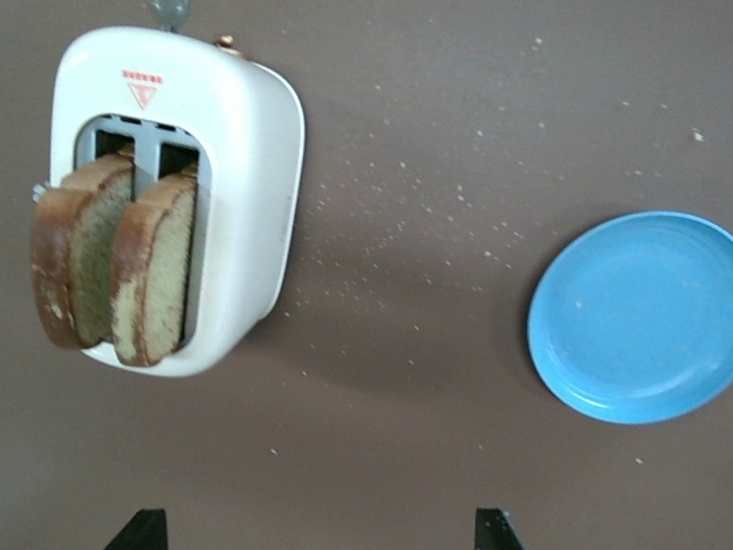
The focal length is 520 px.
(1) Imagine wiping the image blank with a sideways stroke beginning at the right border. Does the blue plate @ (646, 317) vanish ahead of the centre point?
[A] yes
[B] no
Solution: [A] yes
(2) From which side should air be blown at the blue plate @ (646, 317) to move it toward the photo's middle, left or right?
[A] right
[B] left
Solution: [A] right
